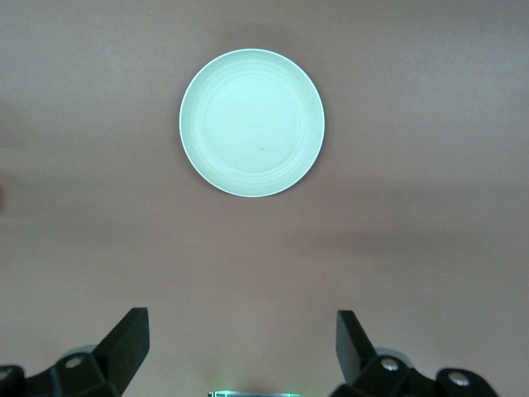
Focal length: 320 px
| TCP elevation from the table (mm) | 391 |
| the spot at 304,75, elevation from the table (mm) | 18 |
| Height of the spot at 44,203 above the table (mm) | 0 |
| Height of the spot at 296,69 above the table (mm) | 18 |
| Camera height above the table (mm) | 534 |
